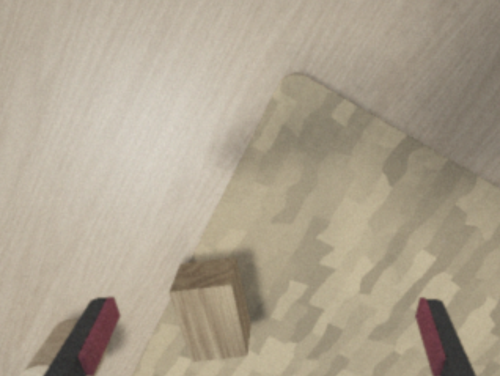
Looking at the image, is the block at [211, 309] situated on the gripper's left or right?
left
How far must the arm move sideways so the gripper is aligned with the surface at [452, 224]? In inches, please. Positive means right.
+3.6
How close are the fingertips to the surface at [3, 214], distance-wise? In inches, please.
6.5
